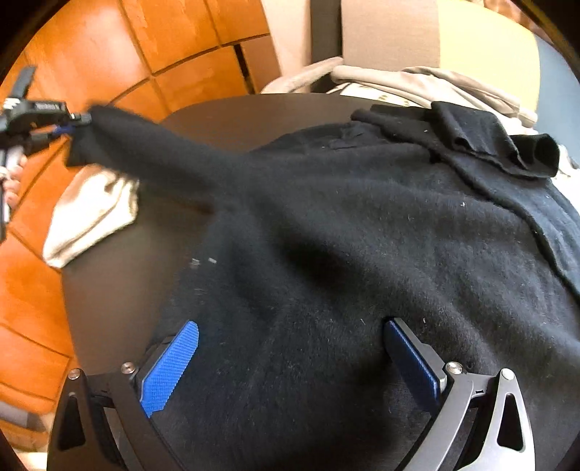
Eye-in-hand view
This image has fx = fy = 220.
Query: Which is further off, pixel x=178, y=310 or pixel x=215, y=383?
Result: Pixel x=178, y=310.
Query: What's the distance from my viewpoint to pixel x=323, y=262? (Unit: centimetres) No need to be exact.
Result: 13 centimeters.
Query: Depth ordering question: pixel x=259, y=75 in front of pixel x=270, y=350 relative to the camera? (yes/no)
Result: No.
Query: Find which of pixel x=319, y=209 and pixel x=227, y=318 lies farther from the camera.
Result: Pixel x=319, y=209.
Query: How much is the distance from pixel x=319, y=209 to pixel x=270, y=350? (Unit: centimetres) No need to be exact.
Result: 9 centimeters.
